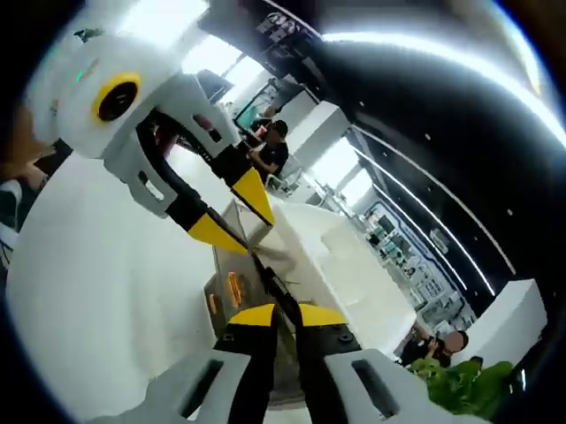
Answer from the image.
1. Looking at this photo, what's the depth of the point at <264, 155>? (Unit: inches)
86.4in
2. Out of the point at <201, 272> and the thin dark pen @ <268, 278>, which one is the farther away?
The point at <201, 272>
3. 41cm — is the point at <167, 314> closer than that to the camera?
Yep
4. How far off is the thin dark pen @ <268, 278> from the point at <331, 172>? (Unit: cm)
528.0cm
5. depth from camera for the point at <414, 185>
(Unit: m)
3.560m
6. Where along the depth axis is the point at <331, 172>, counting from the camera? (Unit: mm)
5077mm
